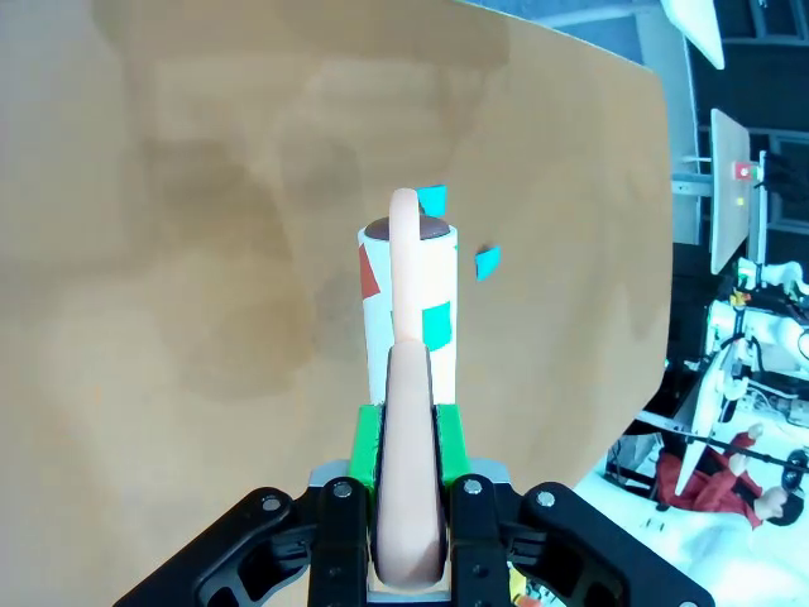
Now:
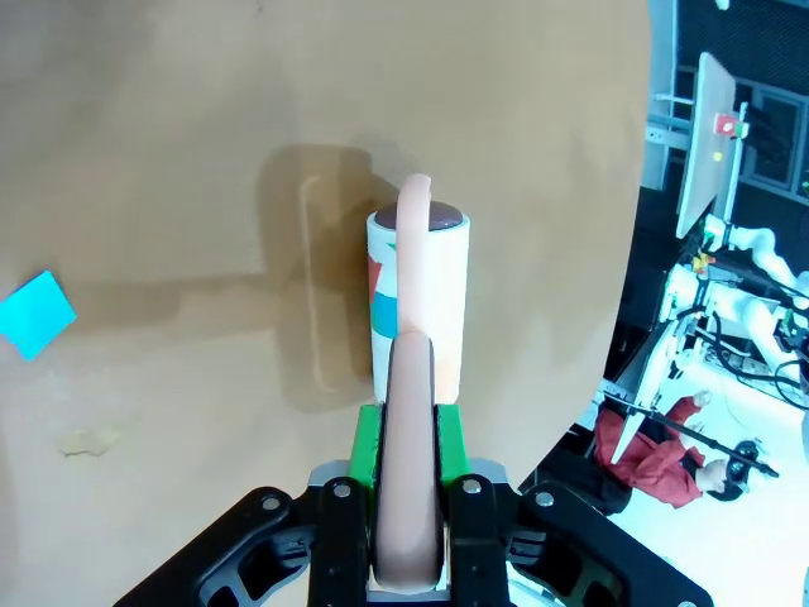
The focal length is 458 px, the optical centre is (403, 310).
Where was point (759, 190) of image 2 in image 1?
[788, 233]
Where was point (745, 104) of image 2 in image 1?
[763, 152]
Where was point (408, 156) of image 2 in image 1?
[561, 168]
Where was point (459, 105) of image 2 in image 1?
[577, 145]
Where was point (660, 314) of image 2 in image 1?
[706, 347]
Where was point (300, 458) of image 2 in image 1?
[519, 325]
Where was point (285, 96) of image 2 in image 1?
[522, 132]
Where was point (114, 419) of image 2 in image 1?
[460, 262]
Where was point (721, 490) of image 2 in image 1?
[780, 514]
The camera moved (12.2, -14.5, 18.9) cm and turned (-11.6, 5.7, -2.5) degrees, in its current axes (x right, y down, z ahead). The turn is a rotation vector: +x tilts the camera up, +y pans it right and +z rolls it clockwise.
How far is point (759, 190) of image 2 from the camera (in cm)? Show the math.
Match in image 1: (788, 233)
Lens distortion: too large to triangulate
Depth ≈ 335.2 cm
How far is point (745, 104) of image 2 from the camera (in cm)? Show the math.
Match in image 1: (763, 152)
Lens distortion: too large to triangulate
Depth ≈ 288.6 cm
